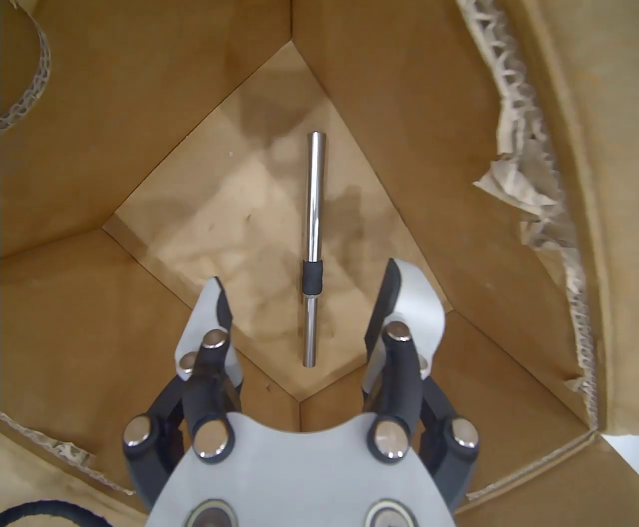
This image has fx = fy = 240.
Q: How far back from the lens is pixel x=266, y=98?
A: 175 millimeters
Q: Give me the range from the camera to pixel x=158, y=118.
A: 131 millimeters
Q: Tell me the distance from the viewpoint to pixel x=279, y=105.
A: 179 millimeters
Q: Please report the distance between the lens and pixel x=541, y=155.
A: 63 millimeters
Q: how about pixel x=62, y=167, is it farther than 200 millimeters from the camera
Write 1 for yes and 0 for no.
A: 0
